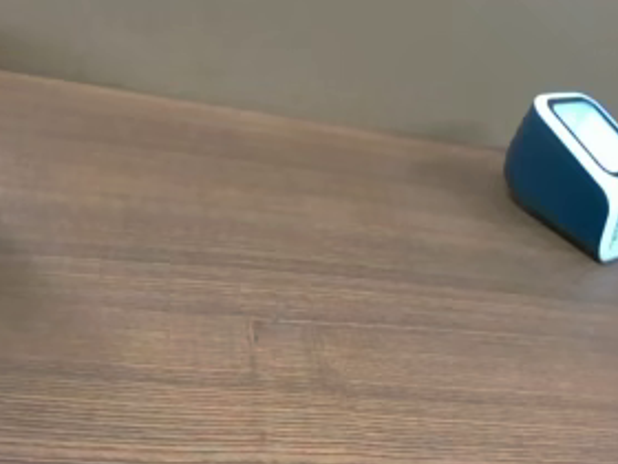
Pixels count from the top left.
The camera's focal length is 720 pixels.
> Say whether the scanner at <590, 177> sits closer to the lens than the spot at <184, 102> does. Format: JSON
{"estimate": true}
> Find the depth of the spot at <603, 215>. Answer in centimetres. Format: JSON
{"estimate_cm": 52.3}
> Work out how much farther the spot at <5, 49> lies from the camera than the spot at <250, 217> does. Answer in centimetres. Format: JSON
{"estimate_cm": 9.3}
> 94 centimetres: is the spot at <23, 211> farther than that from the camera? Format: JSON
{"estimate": false}
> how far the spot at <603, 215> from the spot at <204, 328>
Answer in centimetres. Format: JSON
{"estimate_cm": 31.4}
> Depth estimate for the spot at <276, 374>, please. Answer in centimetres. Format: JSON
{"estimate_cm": 36.2}
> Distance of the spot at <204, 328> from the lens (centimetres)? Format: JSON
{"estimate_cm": 37.7}
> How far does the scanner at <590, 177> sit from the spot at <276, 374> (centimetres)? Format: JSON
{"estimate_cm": 29.7}
